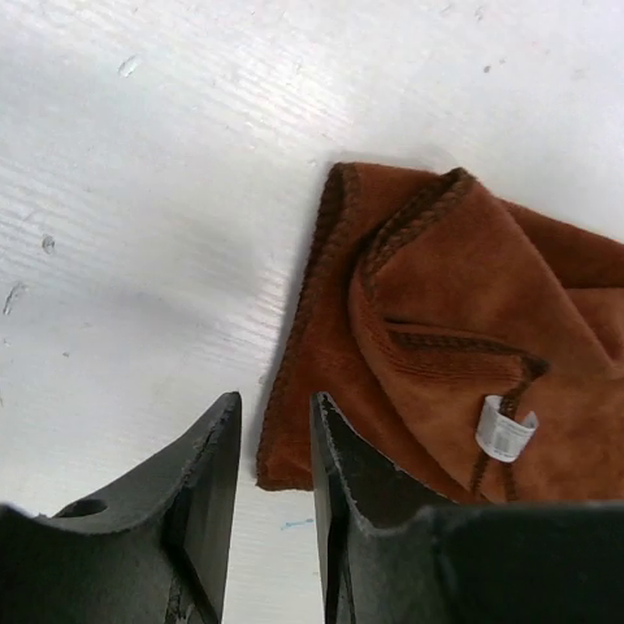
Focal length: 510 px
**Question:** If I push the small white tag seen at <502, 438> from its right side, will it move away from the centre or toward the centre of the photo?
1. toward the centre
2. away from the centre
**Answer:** 1. toward the centre

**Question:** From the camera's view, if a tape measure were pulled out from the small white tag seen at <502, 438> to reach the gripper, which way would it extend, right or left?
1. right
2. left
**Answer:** 2. left

